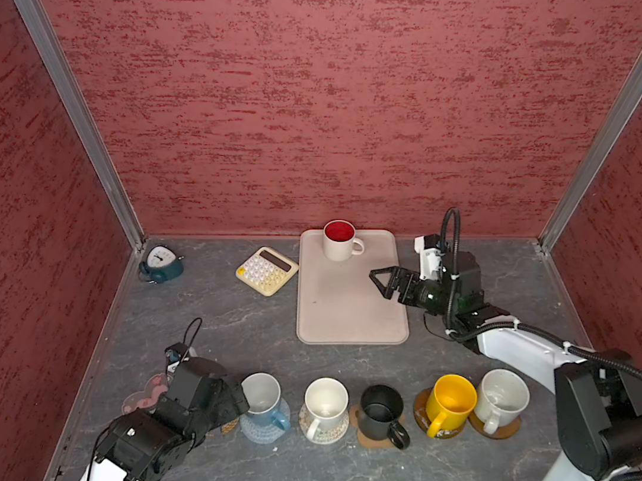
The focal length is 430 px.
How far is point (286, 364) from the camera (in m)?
0.994
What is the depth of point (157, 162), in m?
1.079
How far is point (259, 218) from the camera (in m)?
1.223
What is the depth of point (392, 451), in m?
0.859
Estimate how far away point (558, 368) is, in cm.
50.3
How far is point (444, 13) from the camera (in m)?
0.802
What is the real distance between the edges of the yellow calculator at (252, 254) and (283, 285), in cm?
12.7
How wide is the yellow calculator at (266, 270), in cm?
12.7
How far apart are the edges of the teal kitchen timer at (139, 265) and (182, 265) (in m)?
0.109
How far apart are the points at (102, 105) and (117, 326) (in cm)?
52.8
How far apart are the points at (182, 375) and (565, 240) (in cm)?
109.6
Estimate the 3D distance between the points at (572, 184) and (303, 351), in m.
0.805
